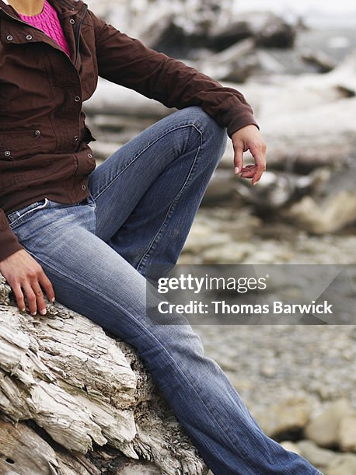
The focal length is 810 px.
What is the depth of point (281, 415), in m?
5.082
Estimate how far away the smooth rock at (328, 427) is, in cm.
499.6
